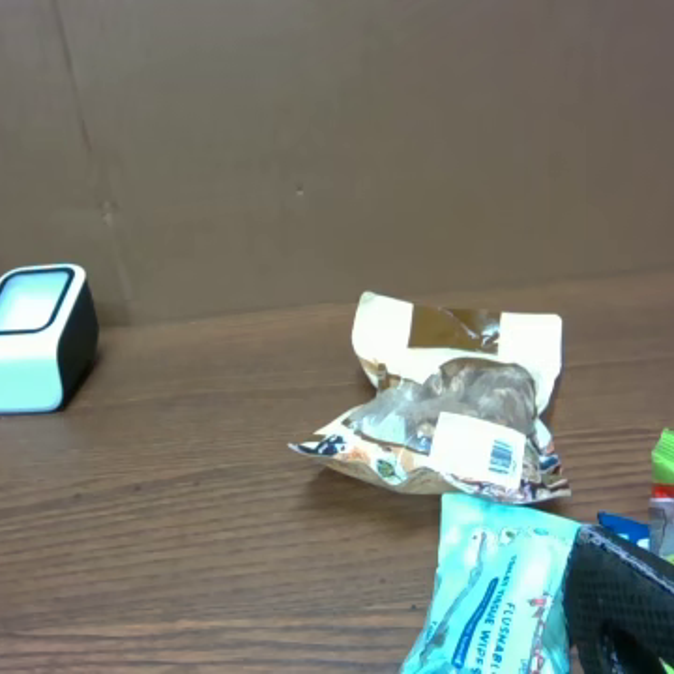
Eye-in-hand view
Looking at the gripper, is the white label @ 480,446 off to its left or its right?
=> right
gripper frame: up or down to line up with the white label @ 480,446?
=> down
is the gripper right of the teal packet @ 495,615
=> no
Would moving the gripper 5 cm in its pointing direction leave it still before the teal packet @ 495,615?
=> yes
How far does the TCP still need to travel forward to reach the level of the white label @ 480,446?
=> approximately 0.216 m
